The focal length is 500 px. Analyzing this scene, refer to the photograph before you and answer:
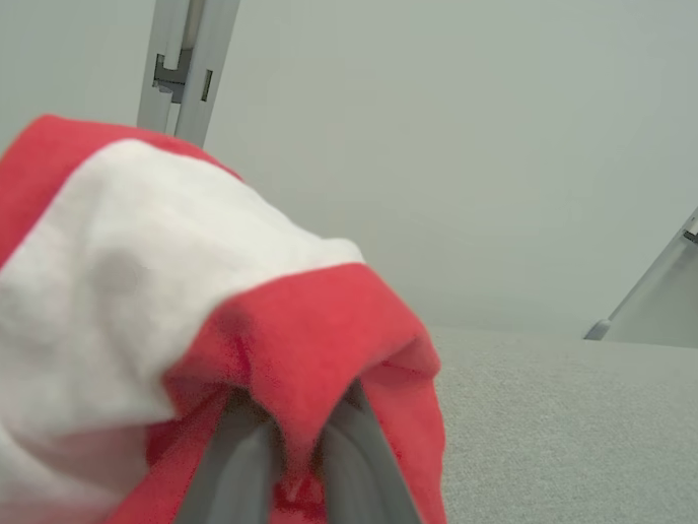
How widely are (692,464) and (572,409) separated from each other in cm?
11.9

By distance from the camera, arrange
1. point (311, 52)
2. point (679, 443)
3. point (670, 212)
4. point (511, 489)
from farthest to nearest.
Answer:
1. point (670, 212)
2. point (311, 52)
3. point (679, 443)
4. point (511, 489)

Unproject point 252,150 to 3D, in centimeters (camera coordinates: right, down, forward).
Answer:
(-12.5, -14.3, 64.2)

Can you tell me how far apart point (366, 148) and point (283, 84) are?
151mm

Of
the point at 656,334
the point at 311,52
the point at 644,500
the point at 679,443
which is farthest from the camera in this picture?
the point at 656,334

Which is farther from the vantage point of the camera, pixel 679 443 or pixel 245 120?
pixel 245 120

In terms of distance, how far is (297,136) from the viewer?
0.655 m

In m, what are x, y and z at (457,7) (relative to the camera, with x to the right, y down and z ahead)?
(0.129, -0.309, 0.644)

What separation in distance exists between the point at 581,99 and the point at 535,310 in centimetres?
43.2

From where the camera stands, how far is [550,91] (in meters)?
0.769

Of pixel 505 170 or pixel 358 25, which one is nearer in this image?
pixel 358 25

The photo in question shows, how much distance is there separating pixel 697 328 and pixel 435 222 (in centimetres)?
225.3

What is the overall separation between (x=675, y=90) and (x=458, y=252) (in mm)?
414

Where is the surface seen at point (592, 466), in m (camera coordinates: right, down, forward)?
(0.200, 0.170, 0.430)

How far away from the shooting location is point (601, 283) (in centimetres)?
109.3

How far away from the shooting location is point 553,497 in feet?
1.245

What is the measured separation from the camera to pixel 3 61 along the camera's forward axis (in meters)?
0.476

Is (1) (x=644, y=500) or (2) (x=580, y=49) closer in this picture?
(1) (x=644, y=500)

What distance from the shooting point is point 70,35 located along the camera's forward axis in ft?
1.610

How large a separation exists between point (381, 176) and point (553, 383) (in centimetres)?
36.1

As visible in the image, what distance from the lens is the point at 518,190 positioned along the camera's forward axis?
0.857 m

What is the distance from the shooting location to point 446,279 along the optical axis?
91.7cm

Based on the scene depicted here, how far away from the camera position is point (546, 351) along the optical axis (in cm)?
59.2
